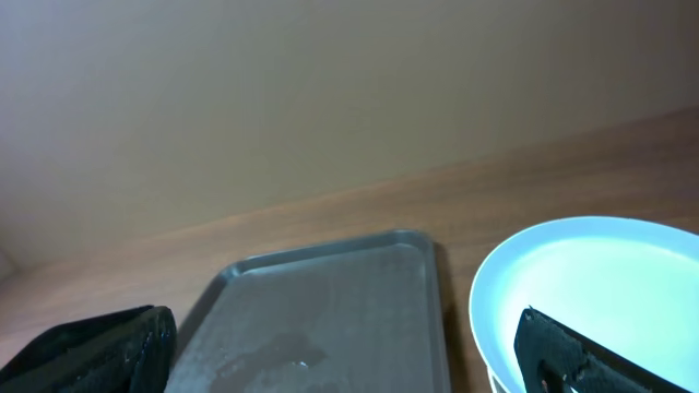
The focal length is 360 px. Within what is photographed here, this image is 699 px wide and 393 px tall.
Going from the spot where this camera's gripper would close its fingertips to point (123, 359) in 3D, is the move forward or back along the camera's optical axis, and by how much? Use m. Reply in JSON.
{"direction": "back", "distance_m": 0.021}

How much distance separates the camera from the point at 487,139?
0.576m

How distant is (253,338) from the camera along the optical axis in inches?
14.82

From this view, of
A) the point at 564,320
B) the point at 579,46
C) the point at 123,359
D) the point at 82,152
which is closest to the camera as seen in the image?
the point at 123,359

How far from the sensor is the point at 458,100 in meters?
0.554

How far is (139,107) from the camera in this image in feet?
2.050

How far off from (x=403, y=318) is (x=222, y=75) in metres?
0.474

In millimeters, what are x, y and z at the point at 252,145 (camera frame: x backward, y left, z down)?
(-633, 167, -88)

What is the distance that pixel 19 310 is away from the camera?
0.637 metres

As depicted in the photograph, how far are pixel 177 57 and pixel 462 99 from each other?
0.464m

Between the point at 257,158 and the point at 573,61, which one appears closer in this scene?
the point at 573,61

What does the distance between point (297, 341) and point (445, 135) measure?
39.6 centimetres

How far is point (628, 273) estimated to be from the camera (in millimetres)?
271

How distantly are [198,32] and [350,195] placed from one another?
357 millimetres

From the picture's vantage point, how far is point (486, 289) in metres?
0.271

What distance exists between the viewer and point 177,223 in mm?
737

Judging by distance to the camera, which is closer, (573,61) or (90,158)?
(573,61)

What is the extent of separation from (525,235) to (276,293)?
0.287 metres

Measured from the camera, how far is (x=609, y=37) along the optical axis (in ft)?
1.598

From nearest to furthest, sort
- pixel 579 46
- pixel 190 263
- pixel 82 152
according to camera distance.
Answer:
pixel 579 46 < pixel 190 263 < pixel 82 152

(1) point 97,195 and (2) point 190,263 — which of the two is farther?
(1) point 97,195

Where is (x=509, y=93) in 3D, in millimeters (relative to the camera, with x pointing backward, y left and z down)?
(-539, -250, -156)

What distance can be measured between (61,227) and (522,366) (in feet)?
3.183

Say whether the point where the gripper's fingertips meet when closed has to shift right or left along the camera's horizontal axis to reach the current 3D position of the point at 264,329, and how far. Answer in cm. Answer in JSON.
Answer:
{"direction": "left", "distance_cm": 8.8}

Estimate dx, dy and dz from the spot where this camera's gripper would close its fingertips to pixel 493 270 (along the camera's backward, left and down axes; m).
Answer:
(-0.184, -0.116, 0.024)

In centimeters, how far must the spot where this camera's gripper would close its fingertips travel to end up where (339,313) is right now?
28.9

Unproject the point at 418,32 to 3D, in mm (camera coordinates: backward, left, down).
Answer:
(-514, -106, -238)
